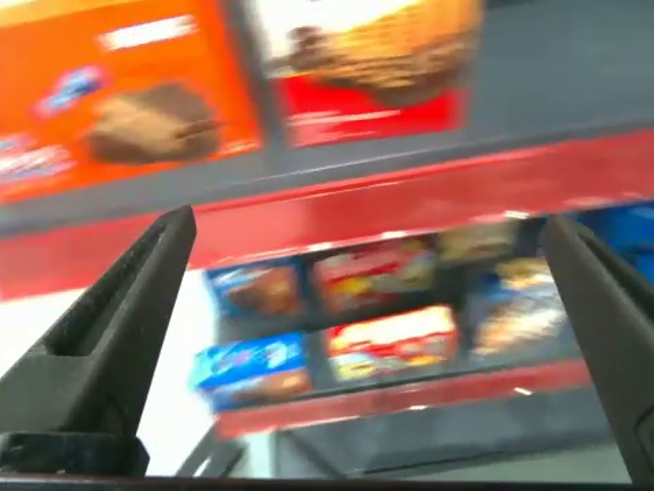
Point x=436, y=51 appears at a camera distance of 20.8 centimeters.
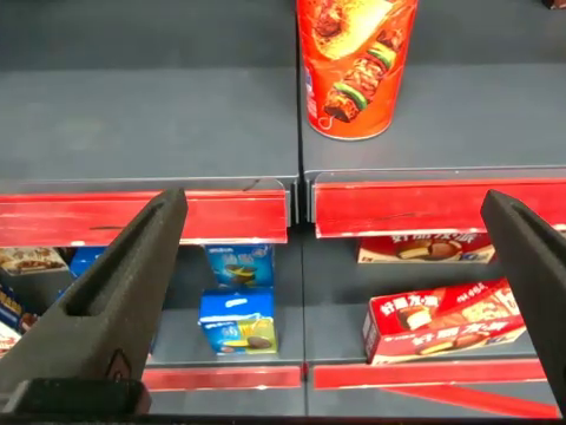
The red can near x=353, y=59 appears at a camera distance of 24.3 centimeters.
